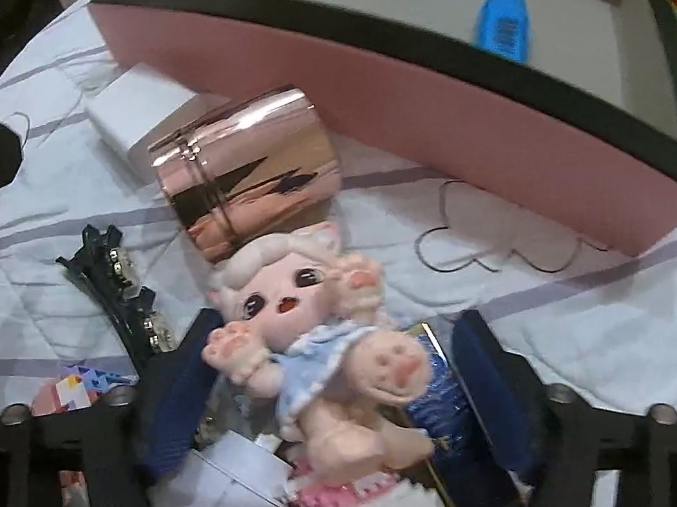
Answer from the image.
Q: need width of the rose-gold cylinder
[centimetres]
A: 5.2
Q: Determine the distance from the rose-gold cylinder at pixel 246,168 to the small doll at pixel 306,336. [centimetres]
A: 5.4
Q: So how far away from us is the small doll in this picture, in centimetres?
A: 9.1
